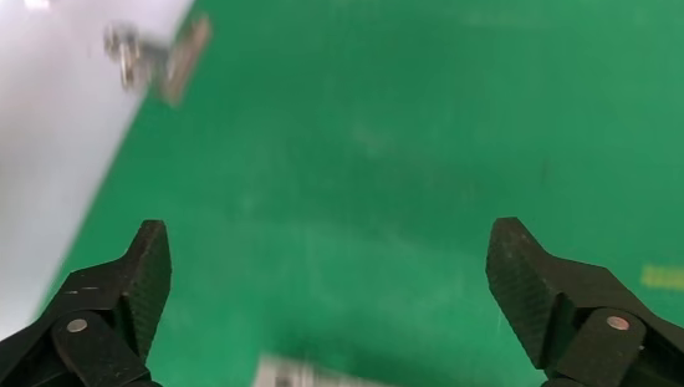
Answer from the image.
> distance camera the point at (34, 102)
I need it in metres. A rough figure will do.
~0.32 m
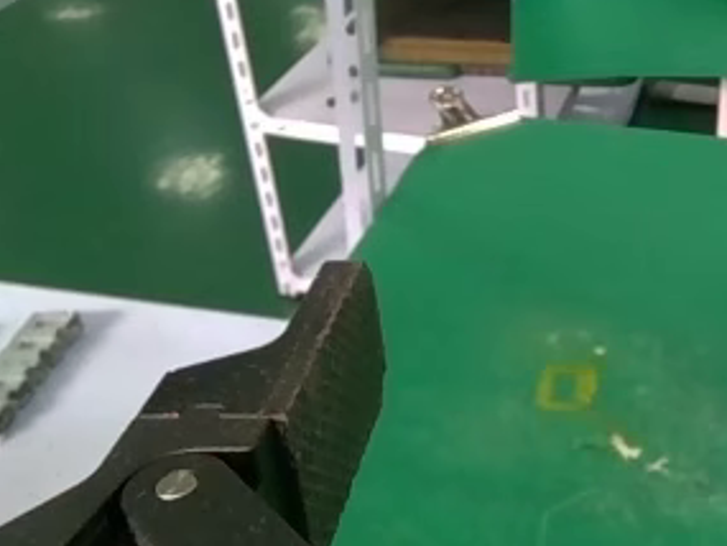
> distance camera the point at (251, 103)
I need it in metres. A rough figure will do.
~1.97 m
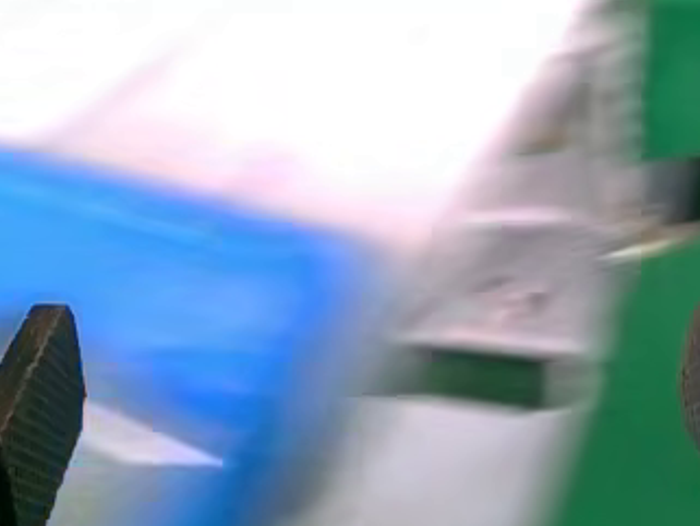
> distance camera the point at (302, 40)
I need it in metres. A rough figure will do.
~0.59 m
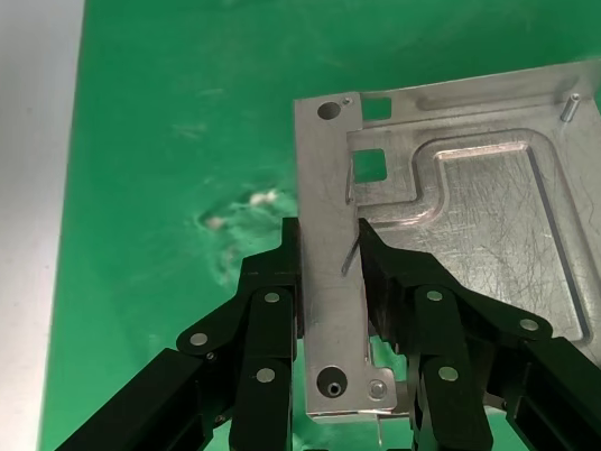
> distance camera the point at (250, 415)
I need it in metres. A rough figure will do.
~0.09 m
